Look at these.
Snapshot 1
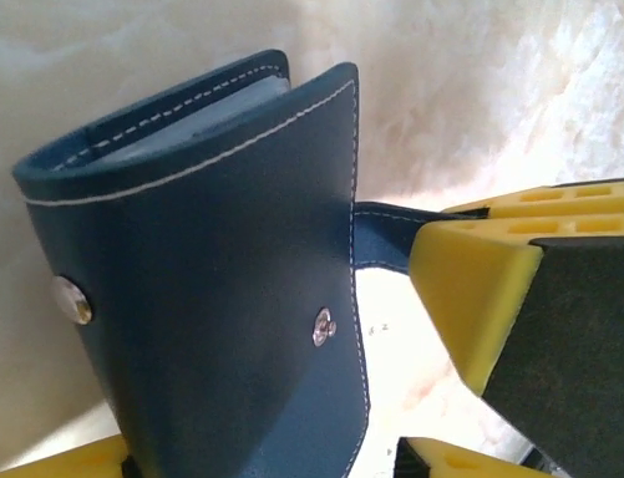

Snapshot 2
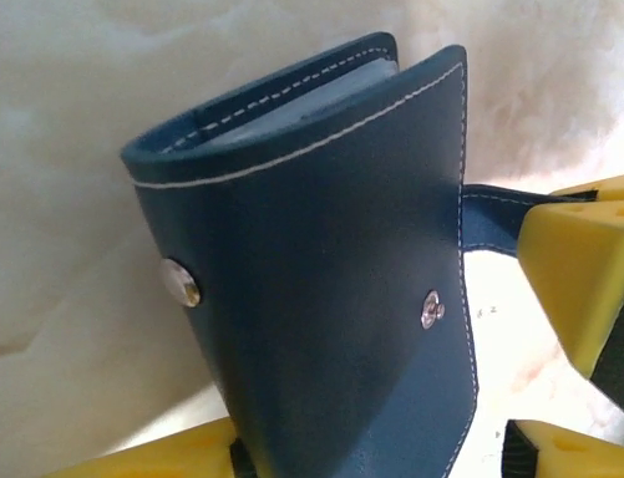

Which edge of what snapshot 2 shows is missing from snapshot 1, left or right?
Left.
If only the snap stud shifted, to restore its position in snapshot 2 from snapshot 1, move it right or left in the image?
Right.
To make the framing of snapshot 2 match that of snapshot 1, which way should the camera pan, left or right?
Right.
